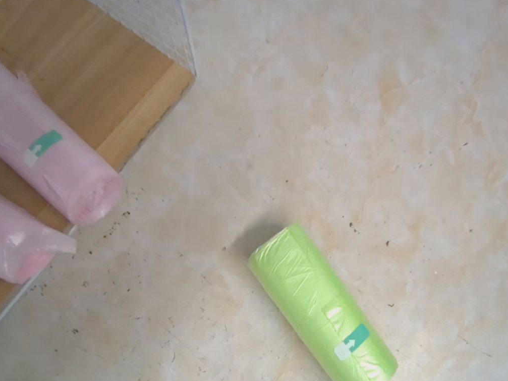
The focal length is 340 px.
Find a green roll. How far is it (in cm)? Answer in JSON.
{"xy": [290, 268], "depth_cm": 24.5}
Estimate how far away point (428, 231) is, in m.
0.312
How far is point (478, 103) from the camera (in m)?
0.354
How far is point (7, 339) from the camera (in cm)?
24.7
